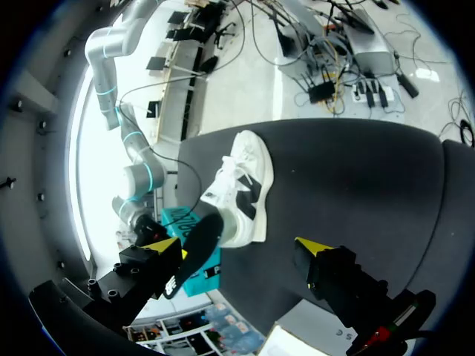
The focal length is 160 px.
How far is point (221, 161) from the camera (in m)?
0.552
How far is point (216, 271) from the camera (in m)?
0.575
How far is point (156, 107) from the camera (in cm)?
239.2
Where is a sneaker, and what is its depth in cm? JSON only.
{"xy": [242, 186], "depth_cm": 34.7}
